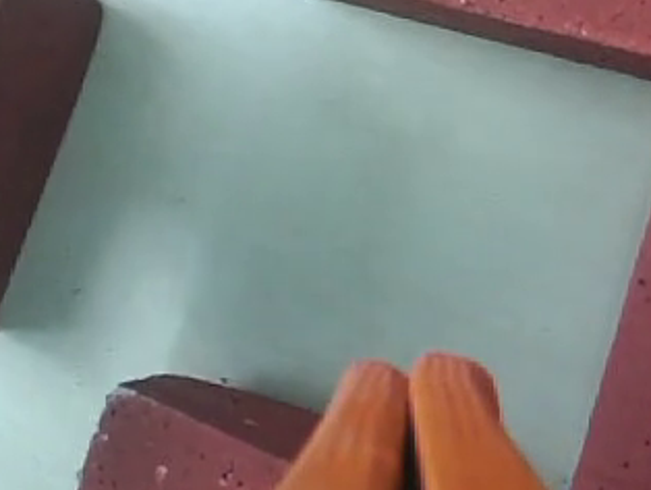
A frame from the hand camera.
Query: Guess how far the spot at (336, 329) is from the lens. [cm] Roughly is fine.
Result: 31cm
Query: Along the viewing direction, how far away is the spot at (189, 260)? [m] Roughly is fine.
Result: 0.33m
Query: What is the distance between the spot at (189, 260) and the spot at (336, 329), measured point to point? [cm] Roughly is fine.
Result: 6cm
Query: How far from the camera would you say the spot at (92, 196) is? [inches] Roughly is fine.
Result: 14in
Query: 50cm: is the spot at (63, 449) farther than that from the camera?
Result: no
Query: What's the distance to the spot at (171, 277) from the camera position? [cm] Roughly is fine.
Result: 33cm
